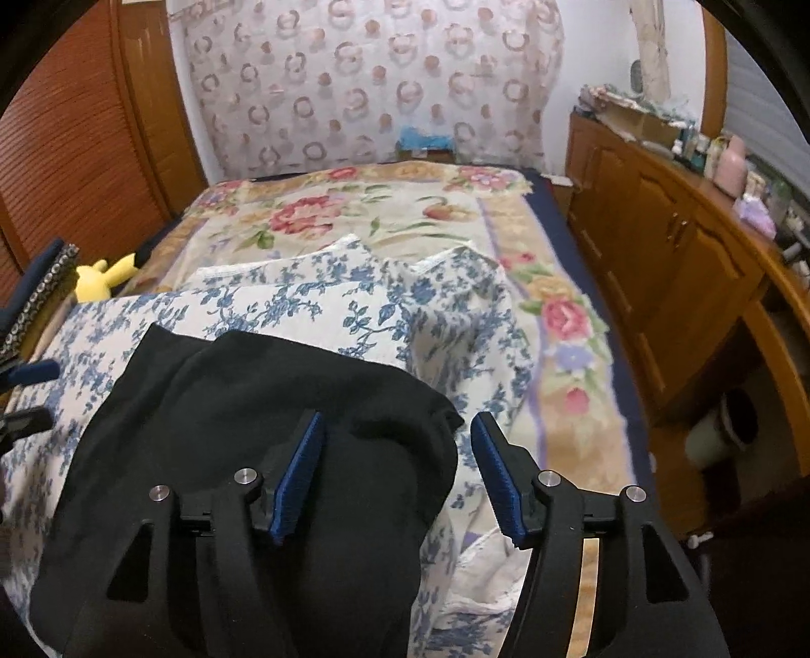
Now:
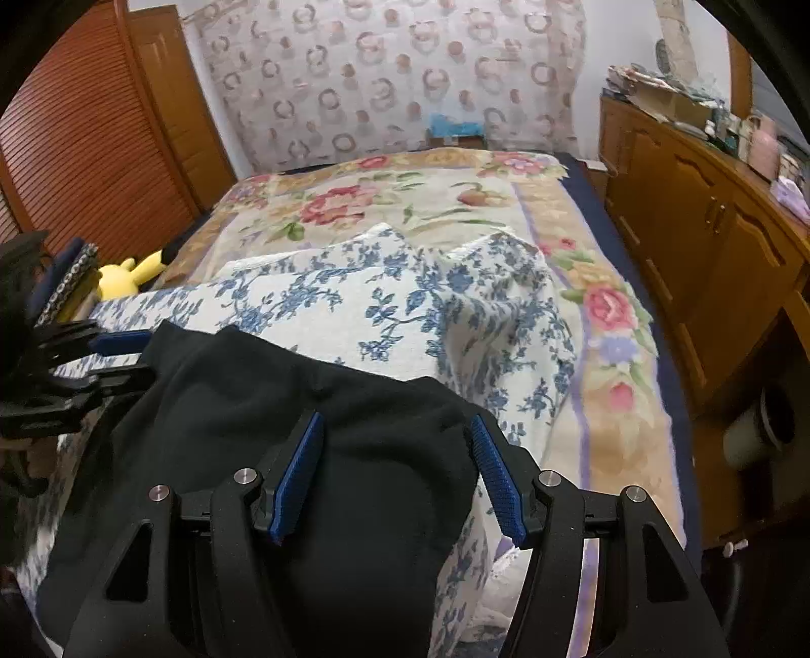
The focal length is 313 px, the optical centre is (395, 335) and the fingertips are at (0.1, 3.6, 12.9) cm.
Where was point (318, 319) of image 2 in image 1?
[300, 327]
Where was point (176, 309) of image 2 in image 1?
[161, 314]
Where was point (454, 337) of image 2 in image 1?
[418, 345]
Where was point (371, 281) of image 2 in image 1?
[347, 295]
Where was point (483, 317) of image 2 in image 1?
[444, 327]
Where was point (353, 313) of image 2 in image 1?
[332, 322]
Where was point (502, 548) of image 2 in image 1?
[469, 539]
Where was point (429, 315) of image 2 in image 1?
[398, 326]
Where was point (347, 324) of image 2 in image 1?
[326, 332]
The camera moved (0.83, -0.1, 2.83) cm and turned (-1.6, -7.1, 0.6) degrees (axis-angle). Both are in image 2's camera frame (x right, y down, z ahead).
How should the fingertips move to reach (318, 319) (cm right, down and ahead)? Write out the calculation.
In image 1: (300, 327)
Lens distortion: small
Without the rotation = (300, 327) rotated by (1.6, 7.1, -0.6) degrees = (341, 319)
Parallax in x = 341 - 318 = 23 px
Pixels from centre = 341 - 395 = -54 px
Depth = (focal length · move right - pixels from centre · move ahead) / parallax = (313 · 0.83 - (-54) · 2.83) / 23 = (259.79 - (-152.82)) / 23 = 412.61 / 23 = 17.9 cm
Right of the camera ≈ -4.6 cm
Down from the camera ≈ -0.9 cm
Offset = (right, down, depth) - fingertips = (-4.6, -0.9, 17.9) - (0.1, 3.6, 12.9) = (-4.7, -4.5, 5.0) cm
Would closing now pinch that exact spot? no
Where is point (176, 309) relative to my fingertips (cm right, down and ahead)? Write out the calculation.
In image 1: (161, 314)
Lens distortion: too large to triangulate
Depth by eye ≈ 24.1 cm
Right of the camera ≈ -20.7 cm
Down from the camera ≈ -2.5 cm
Offset = (right, down, depth) - fingertips = (-20.7, -2.5, 24.1) - (0.1, 3.6, 12.9) = (-20.8, -6.1, 11.2) cm
Would closing now pinch that exact spot? no
